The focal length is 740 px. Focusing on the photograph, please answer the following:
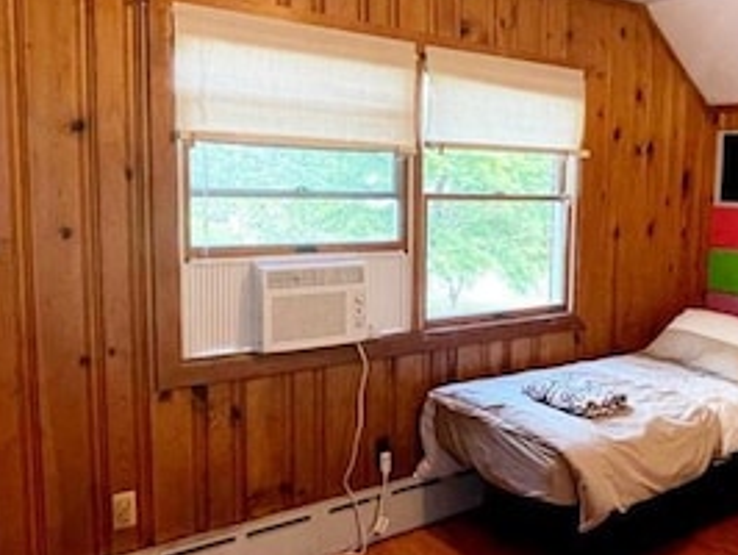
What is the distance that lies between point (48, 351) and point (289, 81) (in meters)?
1.18

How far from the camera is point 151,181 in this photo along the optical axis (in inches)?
102

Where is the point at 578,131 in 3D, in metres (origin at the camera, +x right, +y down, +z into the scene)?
(1.03, -0.71, 3.45)

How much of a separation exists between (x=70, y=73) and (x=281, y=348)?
111 centimetres

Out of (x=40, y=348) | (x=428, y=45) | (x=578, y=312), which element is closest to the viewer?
(x=40, y=348)

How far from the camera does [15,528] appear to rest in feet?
8.26

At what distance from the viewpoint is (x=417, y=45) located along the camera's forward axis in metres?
2.98

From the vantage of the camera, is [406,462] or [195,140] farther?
[406,462]

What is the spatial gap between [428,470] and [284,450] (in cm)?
65

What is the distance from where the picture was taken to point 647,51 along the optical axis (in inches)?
145

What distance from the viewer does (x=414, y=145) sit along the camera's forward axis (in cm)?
301

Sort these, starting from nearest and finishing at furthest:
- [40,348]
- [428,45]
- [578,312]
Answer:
[40,348] < [428,45] < [578,312]

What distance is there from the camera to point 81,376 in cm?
256

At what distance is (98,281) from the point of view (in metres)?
2.56

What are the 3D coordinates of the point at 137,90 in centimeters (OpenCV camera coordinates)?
(-71, -60, 255)

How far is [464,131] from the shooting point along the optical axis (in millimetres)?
3149

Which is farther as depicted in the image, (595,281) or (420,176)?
(595,281)

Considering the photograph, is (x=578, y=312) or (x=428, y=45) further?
(x=578, y=312)

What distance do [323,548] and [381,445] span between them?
0.45 meters

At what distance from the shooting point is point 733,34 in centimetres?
342

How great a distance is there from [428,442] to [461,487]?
0.33m

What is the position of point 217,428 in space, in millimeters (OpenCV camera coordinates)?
(-503, 537, 2789)

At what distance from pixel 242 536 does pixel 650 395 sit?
1696 millimetres
